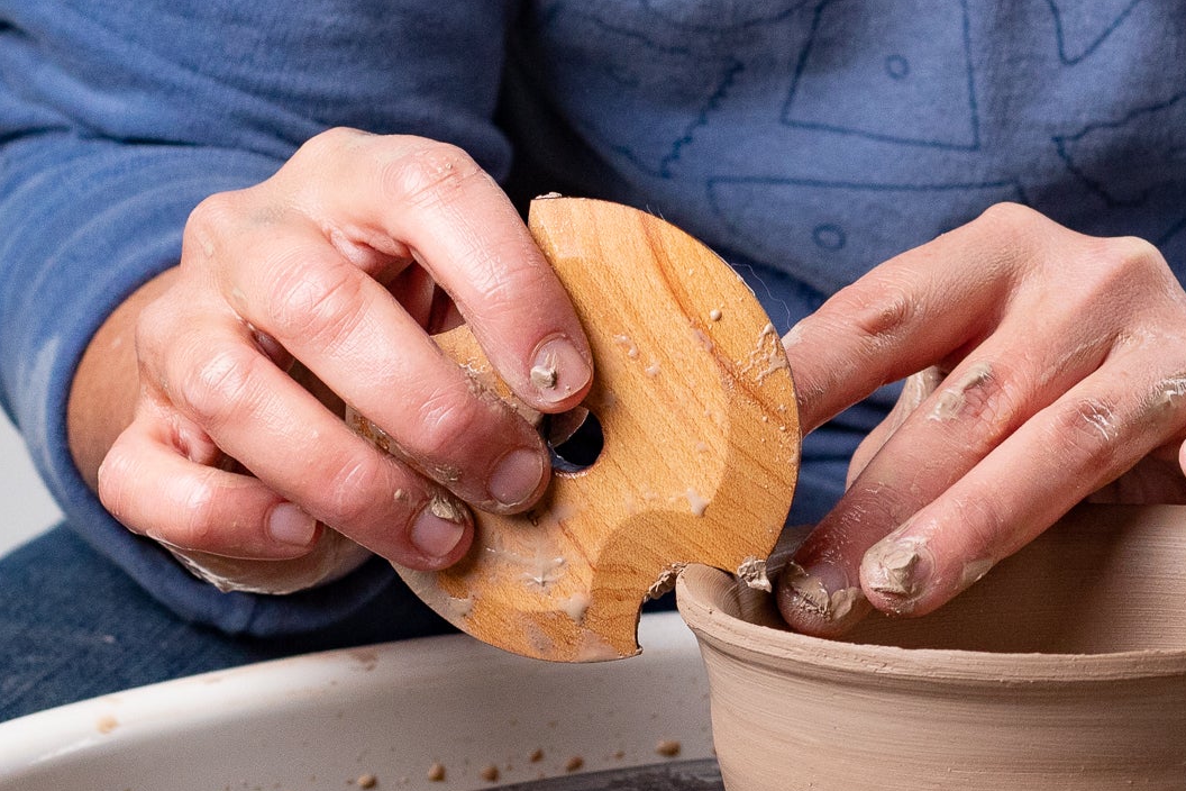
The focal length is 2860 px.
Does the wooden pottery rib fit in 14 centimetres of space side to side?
Yes
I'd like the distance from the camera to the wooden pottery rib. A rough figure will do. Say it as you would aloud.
Sixty centimetres
